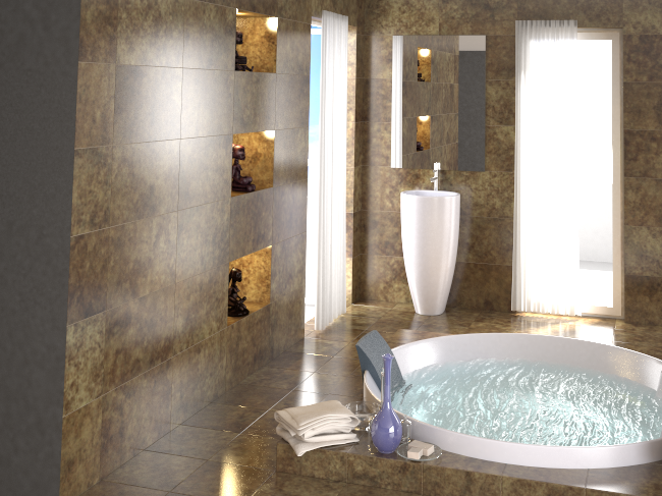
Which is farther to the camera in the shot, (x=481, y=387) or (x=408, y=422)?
(x=481, y=387)

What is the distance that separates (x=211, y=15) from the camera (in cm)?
464

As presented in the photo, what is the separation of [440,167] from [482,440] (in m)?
3.31

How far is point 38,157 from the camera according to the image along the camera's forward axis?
12.3 ft

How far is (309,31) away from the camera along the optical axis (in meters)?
5.97

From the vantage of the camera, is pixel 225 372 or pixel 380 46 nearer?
pixel 225 372

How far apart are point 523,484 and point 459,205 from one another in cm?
322

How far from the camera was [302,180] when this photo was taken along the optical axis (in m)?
6.10

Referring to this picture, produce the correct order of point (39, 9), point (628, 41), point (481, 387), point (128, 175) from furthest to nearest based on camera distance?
point (628, 41) → point (481, 387) → point (128, 175) → point (39, 9)

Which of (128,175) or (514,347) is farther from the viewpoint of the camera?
(514,347)

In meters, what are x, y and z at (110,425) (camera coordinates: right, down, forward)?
(-0.96, 0.74, 4.22)

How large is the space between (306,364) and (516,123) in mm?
2465

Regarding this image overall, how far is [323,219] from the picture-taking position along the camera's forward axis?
638 centimetres

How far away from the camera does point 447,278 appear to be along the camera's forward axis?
689 cm

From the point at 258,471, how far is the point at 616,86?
159 inches

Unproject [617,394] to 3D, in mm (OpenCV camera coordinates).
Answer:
(1546, 764, 5028)

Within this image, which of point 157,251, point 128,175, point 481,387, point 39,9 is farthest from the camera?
point 481,387

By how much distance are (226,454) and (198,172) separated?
1.35 meters

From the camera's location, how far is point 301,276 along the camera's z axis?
6.23 meters

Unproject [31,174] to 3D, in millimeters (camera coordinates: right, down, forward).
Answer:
(-1254, -310, 3786)

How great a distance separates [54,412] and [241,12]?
2442 mm

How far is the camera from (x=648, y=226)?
21.7 feet

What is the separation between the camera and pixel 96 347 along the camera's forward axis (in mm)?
4039
